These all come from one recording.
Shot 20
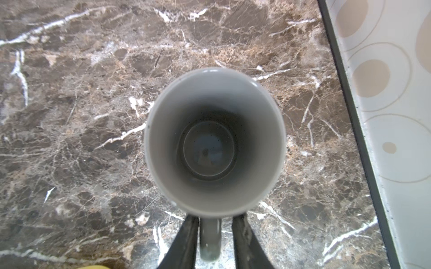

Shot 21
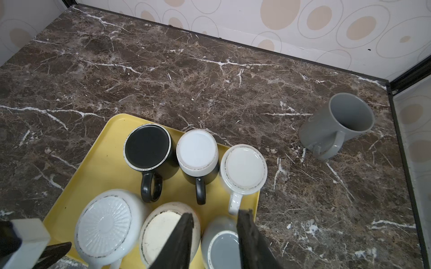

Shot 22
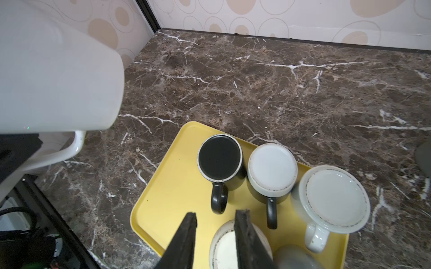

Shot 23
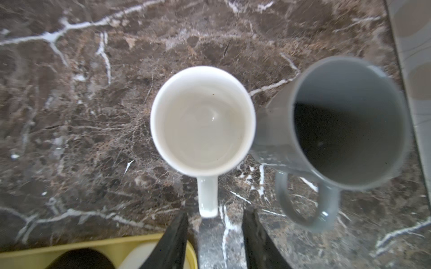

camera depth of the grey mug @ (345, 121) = 13.2 centimeters.
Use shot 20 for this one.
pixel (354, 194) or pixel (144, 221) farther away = Pixel (354, 194).
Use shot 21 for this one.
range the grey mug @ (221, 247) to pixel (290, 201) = 19.4 centimeters.
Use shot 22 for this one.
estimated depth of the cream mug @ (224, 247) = 20.1 centimeters.
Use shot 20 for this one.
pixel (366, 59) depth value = 25.7 centimeters.
